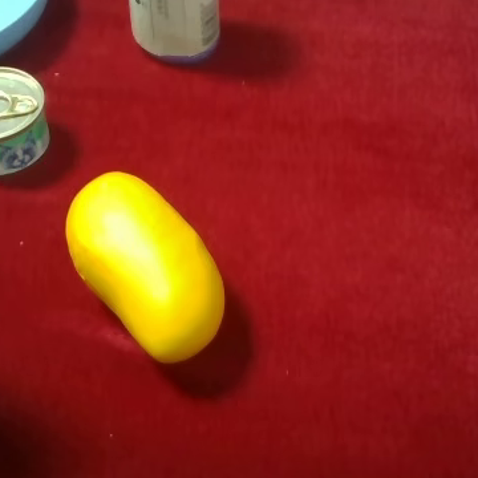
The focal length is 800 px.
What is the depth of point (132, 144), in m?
0.533
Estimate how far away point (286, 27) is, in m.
0.628
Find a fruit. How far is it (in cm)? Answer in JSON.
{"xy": [136, 251], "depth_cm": 40.0}
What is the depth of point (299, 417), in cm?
40.0
